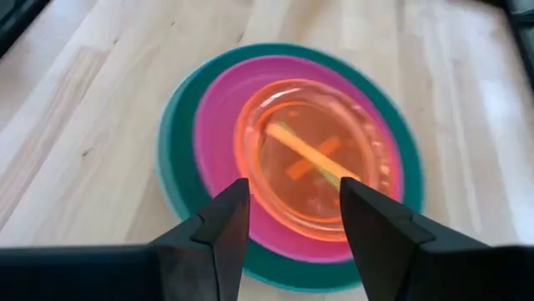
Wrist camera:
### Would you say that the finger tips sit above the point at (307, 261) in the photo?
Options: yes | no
yes

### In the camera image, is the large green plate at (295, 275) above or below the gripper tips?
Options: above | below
below

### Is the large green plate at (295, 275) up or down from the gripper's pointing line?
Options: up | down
down

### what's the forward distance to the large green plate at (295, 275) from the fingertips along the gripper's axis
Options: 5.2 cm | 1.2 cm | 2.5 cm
5.2 cm

